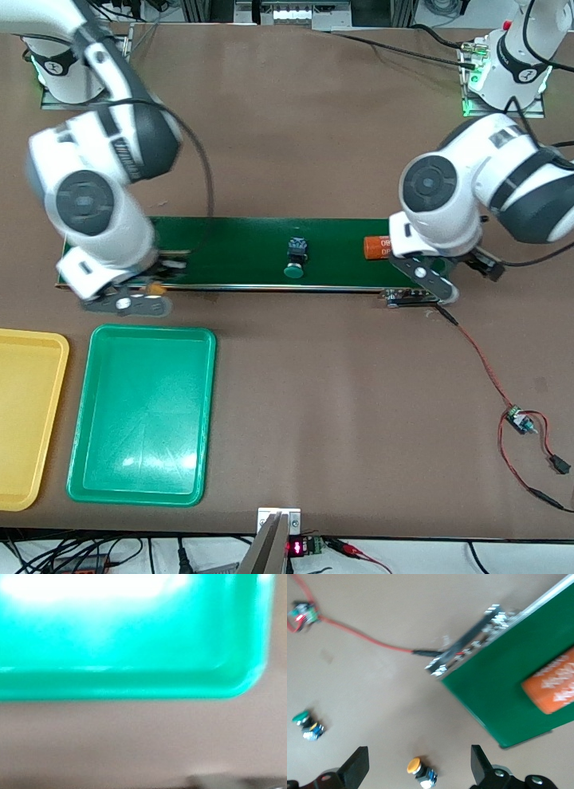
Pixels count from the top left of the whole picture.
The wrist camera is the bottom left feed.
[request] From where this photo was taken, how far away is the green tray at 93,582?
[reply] 32.8 centimeters
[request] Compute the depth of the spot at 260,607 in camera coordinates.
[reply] 33.4 centimeters
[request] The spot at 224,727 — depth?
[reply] 36.5 centimeters
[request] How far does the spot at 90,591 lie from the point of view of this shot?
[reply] 32.8 centimeters
